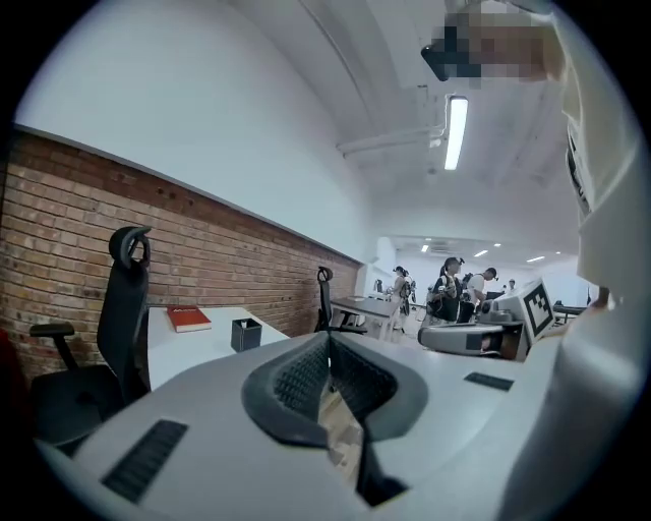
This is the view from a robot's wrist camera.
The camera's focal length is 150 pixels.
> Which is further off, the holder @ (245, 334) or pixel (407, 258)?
pixel (407, 258)
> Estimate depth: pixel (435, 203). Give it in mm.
2596
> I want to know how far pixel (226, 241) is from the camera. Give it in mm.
927
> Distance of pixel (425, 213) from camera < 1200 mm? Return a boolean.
false
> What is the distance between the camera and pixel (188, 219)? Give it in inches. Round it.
28
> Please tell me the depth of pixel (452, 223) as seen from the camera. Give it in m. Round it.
2.42
